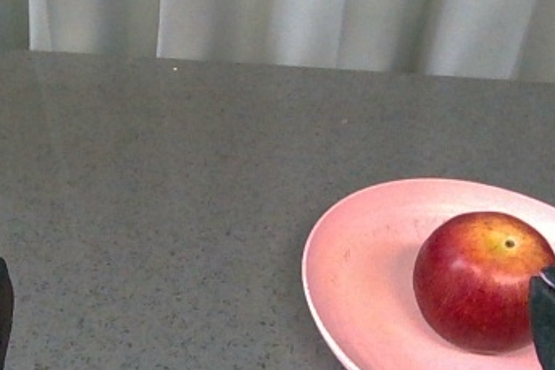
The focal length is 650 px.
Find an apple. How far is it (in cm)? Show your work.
Pixel: (481, 257)
Opposite edges: (457, 344), (503, 213)
Size in the image = √((503 − 457)² + (344 − 213)²) = 139 px
Real size ≈ 8.0 cm
Distance from the camera = focal length × real size ÷ size in the image = 650 × 8.0 ÷ 139 = 37.4 cm
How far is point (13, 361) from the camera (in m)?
0.38
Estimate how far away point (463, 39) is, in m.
0.70
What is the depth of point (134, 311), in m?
0.41
